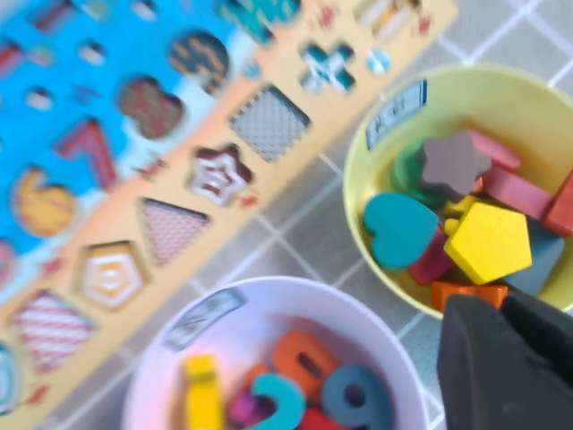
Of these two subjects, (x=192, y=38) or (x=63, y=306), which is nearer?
(x=63, y=306)

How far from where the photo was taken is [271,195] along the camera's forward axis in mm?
291

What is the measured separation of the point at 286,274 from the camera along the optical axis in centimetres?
28.3

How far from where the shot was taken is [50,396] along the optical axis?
26.3 centimetres

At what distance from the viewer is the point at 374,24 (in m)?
0.319

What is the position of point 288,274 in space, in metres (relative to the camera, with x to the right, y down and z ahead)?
(0.000, 0.028, 0.282)

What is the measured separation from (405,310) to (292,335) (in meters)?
0.059

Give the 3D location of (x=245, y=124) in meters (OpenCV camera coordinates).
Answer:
(-0.023, -0.053, 0.300)

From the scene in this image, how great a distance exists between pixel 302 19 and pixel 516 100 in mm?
130

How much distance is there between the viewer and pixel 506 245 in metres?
0.241

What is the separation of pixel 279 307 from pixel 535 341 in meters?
0.167

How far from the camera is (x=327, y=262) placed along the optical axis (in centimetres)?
28.4

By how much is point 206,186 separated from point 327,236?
0.070m

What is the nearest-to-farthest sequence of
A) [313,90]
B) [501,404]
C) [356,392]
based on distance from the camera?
1. [501,404]
2. [356,392]
3. [313,90]

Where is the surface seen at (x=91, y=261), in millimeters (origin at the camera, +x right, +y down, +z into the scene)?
(-100, 21, 280)

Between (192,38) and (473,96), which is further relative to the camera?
(192,38)

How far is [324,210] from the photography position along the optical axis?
0.956 ft

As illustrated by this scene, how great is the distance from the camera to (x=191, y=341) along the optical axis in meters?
0.250

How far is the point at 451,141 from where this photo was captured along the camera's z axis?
267mm

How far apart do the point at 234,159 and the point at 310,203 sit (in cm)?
4.8

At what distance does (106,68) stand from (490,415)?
0.296 m

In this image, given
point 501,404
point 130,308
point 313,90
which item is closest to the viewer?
point 501,404
